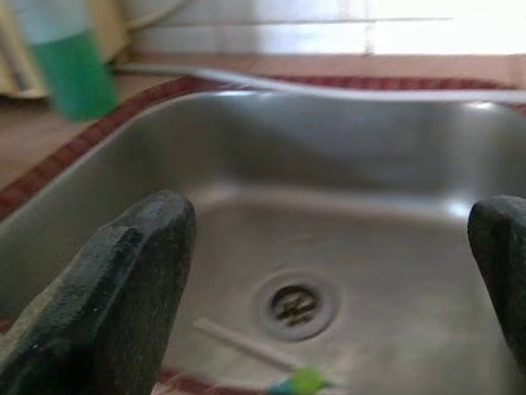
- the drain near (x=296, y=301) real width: 72 millimetres
